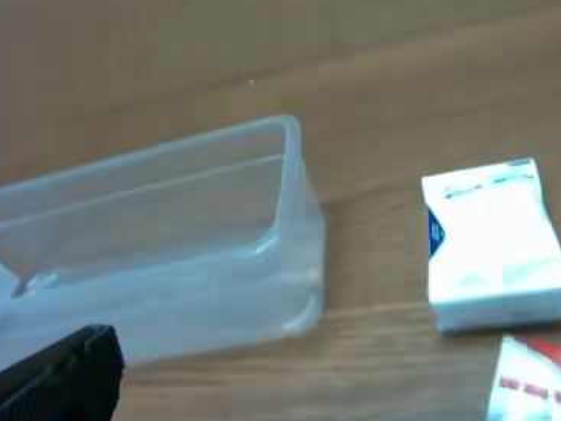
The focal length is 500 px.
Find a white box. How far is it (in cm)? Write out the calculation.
Location: (500, 285)
Edge pixels: (430, 255), (557, 237)
Apparent size = sqrt((557 - 430)^2 + (255 - 237)^2) = 128 px
Physical size: about 7.5 cm
Distance = focal length * physical size / apparent size = 500 * 7.5 / 128 = 29.3 cm
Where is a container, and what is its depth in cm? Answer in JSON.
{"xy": [159, 241], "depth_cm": 45.3}
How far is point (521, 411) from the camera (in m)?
0.23
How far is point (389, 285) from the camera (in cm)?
35.1
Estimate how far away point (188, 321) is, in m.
0.32
